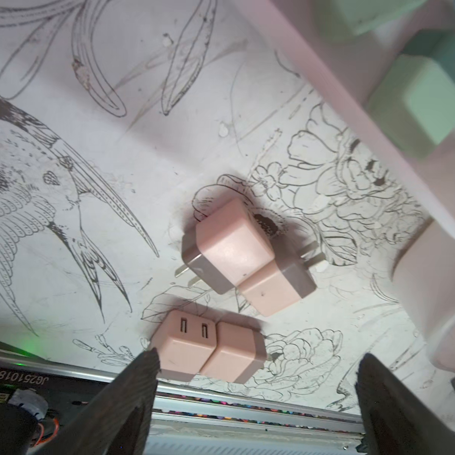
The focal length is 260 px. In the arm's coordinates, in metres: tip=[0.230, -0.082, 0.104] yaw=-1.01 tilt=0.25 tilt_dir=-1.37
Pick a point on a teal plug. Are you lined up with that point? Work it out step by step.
Teal plug: at (345, 19)
Going straight down, the gripper lands at: (233, 252)
Error right in the image ≈ 0.050 m
Error up in the image ≈ 0.103 m
Image right, in the arm's axes = (cos(yaw), sin(yaw)) = (cos(-1.01), sin(-1.01)) = (0.532, -0.847)
Image up, in the arm's axes = (-sin(yaw), cos(yaw)) = (0.847, 0.532)
Move = error right × image right + error up × image up = 0.050 × (0.532, -0.847) + 0.103 × (0.847, 0.532) = (0.114, 0.012) m
New position = tip + move = (0.230, -0.082) + (0.114, 0.012) = (0.344, -0.070) m
Length of the move = √(0.114² + 0.012²) = 0.115 m
Lined up (within 0.02 m)? 0.115 ≥ 0.02, so no
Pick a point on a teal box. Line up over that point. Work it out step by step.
Teal box: at (436, 81)
Going straight down, the gripper lands at: (233, 252)
Error right in the image ≈ 0.100 m
Error up in the image ≈ 0.082 m
Image right, in the arm's axes = (cos(yaw), sin(yaw)) = (cos(-1.01), sin(-1.01)) = (0.532, -0.847)
Image up, in the arm's axes = (-sin(yaw), cos(yaw)) = (0.847, 0.532)
Move = error right × image right + error up × image up = 0.100 × (0.532, -0.847) + 0.082 × (0.847, 0.532) = (0.123, -0.041) m
New position = tip + move = (0.230, -0.082) + (0.123, -0.041) = (0.353, -0.123) m
Length of the move = √(0.123² + (-0.041)²) = 0.130 m
Lined up already (within 0.02 m)? 0.130 ≥ 0.02, so no
